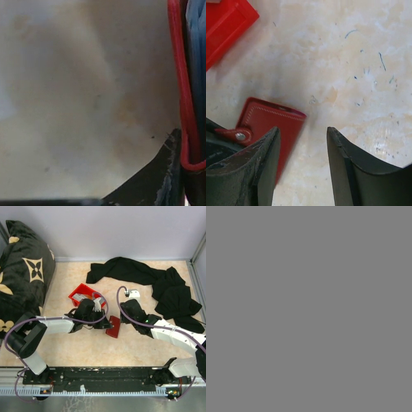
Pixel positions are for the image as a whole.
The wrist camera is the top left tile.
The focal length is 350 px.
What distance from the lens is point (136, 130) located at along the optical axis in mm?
175

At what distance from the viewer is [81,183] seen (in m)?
0.167

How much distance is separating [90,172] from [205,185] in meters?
0.069

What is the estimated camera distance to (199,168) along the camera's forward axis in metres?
0.105

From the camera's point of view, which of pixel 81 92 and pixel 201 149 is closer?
pixel 201 149

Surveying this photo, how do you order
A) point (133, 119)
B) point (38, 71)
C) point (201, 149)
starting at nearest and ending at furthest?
point (201, 149), point (38, 71), point (133, 119)

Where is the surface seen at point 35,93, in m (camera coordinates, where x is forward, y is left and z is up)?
(0.151, 0.025, 0.004)

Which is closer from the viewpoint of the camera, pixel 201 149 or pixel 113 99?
pixel 201 149

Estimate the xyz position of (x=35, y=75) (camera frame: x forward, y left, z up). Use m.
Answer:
(0.149, 0.025, 0.011)

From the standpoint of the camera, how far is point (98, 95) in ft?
0.533

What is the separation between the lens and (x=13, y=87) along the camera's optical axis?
14.7cm

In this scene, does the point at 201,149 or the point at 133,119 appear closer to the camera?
the point at 201,149

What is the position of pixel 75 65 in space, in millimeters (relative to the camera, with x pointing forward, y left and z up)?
(156, 10, 16)

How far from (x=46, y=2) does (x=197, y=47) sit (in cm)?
6.5

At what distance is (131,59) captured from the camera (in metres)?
0.167

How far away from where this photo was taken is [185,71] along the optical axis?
108 millimetres

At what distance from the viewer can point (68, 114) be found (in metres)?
0.158

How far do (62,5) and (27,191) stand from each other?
0.076 m

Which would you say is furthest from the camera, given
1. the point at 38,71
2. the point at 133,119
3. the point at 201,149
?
the point at 133,119

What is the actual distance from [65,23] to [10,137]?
49 millimetres

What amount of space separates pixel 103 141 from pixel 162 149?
0.053 meters

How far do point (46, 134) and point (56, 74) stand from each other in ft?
0.081

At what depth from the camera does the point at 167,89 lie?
17.9 cm
